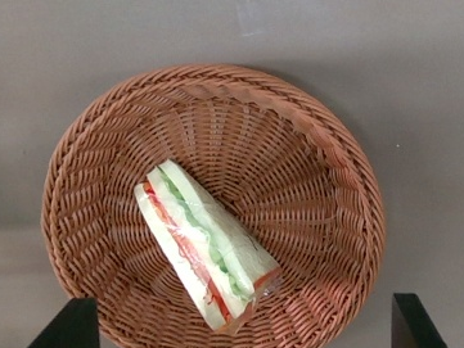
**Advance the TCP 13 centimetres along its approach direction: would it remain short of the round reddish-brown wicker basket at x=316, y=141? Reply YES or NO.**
YES.

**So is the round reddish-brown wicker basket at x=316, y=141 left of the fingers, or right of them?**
Right.

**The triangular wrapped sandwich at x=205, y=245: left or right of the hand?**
Left.

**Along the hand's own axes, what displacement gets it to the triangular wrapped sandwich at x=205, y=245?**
4.4 centimetres left, 8.2 centimetres down and 21.3 centimetres forward.

